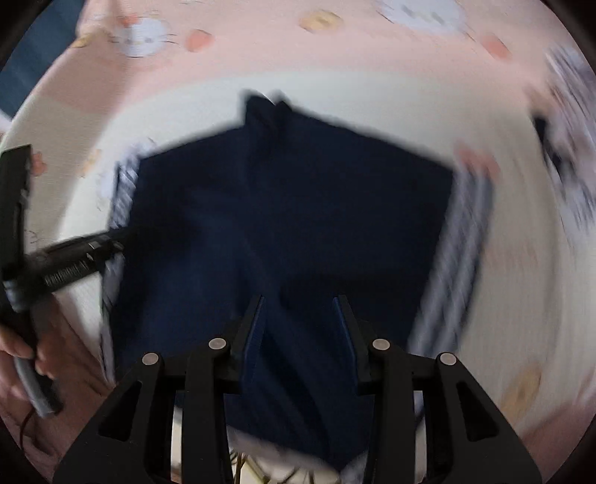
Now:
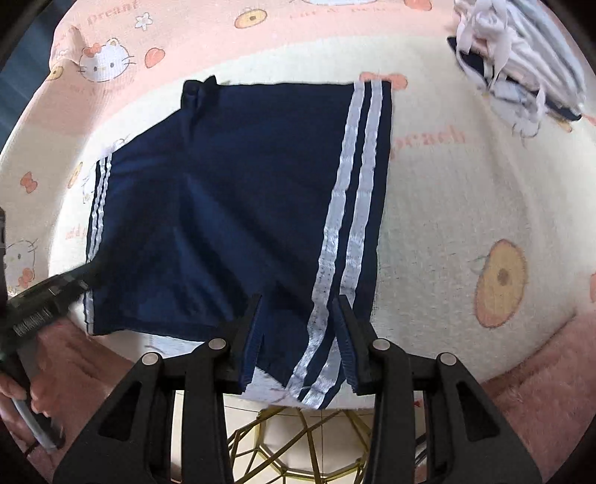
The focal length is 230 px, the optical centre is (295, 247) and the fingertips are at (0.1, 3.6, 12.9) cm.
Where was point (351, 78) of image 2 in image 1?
[441, 146]
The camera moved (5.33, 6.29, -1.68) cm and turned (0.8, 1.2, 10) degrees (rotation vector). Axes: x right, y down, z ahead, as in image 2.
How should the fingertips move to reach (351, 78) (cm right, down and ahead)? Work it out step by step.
Same point in image 1: (441, 146)
Lens distortion: too large to triangulate
Depth ≈ 18.3 cm
Right of the camera ≈ 5.7 cm
Down from the camera ≈ -17.3 cm
From the fingertips = (right, down, depth) - fingertips = (5.7, -17.3, 18.3) - (0.1, 3.6, 12.9) = (5.6, -20.9, 5.4) cm
Between the fingers? no
